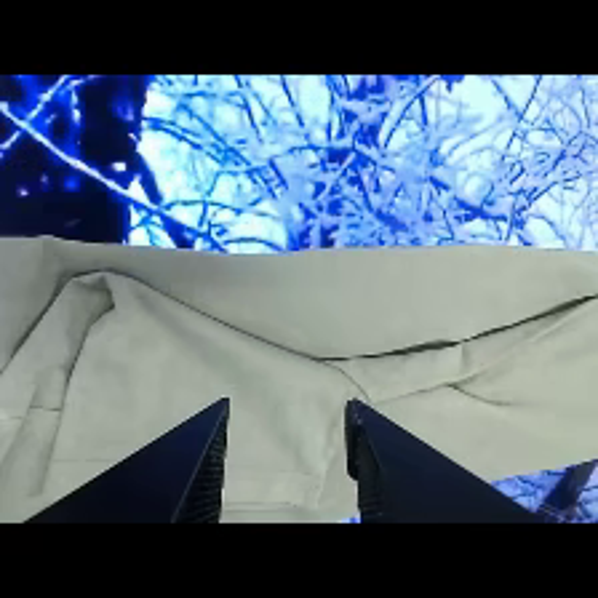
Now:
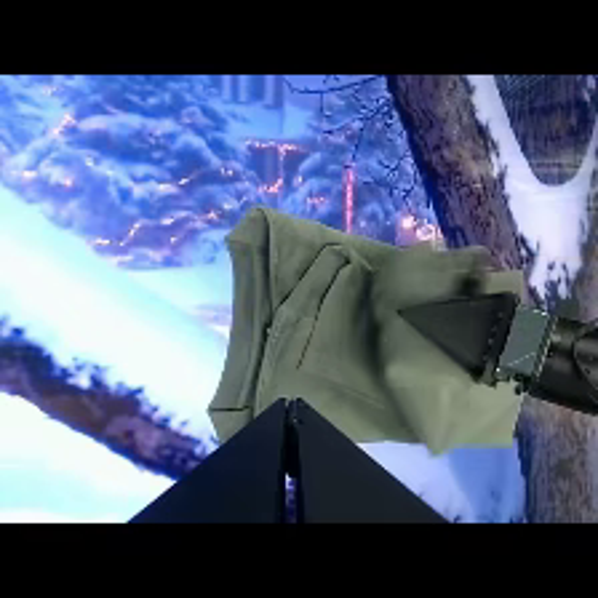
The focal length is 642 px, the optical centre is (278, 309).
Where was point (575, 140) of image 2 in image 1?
out of view
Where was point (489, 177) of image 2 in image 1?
out of view
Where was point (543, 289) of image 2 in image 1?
out of view
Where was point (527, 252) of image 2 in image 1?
out of view
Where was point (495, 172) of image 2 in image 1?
out of view
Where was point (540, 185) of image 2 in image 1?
out of view
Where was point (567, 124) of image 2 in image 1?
out of view
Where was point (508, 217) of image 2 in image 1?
out of view
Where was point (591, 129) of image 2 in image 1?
out of view
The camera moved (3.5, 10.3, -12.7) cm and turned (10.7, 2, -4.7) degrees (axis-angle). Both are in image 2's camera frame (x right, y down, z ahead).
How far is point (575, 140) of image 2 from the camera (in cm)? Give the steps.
Match in image 1: out of view, so can't triangulate
Estimated depth ≈ 73.7 cm
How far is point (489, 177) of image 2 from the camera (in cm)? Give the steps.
Match in image 1: out of view, so can't triangulate
Estimated depth ≈ 66.9 cm
